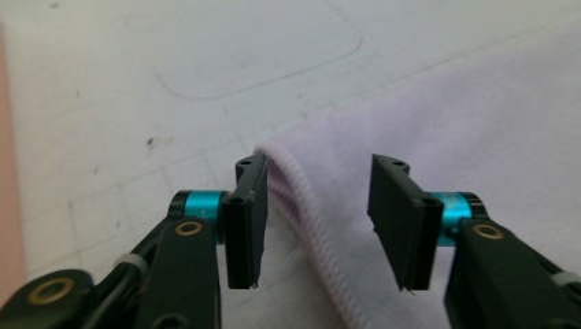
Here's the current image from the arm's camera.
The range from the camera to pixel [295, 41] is 20.7 cm.
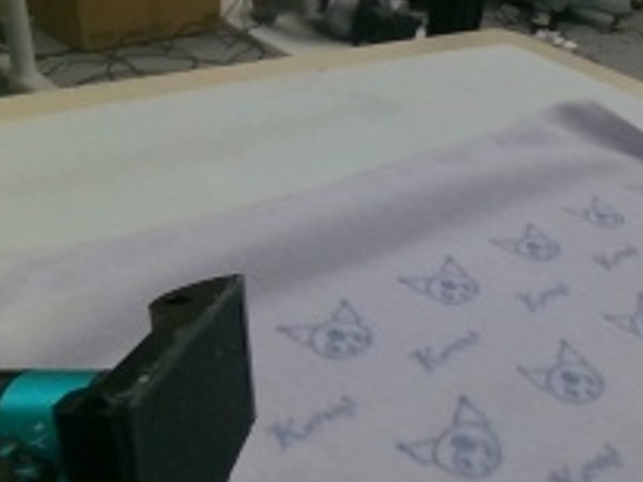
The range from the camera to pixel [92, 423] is 6.7 cm.
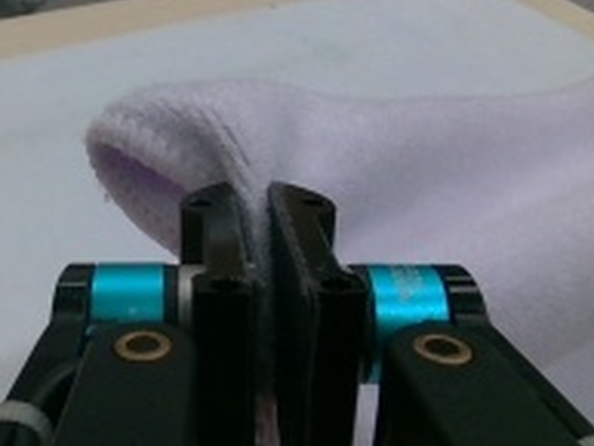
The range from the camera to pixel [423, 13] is 47.2 cm.
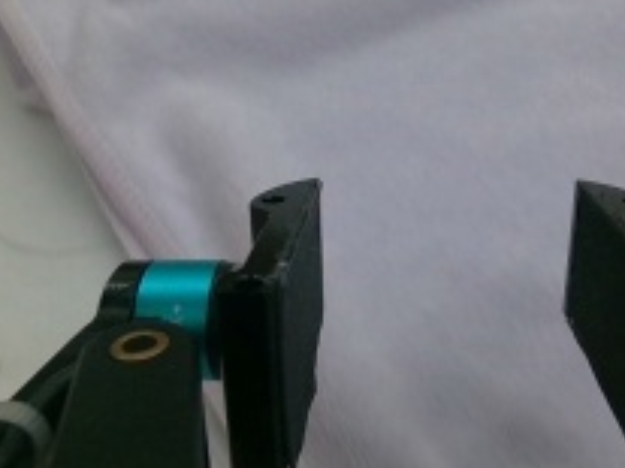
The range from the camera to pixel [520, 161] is 18.4 cm.
